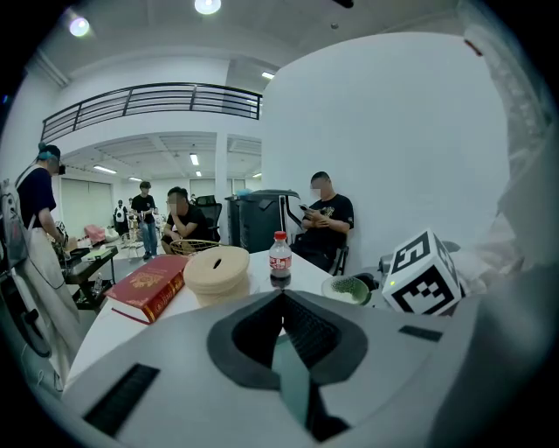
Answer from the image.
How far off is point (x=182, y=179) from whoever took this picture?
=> 476.8 centimetres.
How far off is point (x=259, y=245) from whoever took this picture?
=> 132.9 centimetres.
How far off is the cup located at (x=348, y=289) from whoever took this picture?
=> 21.8 centimetres.
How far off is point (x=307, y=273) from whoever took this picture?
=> 42.9 centimetres.
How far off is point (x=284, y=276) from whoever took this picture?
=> 34.1 centimetres.
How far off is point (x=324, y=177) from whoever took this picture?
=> 115.0 centimetres.
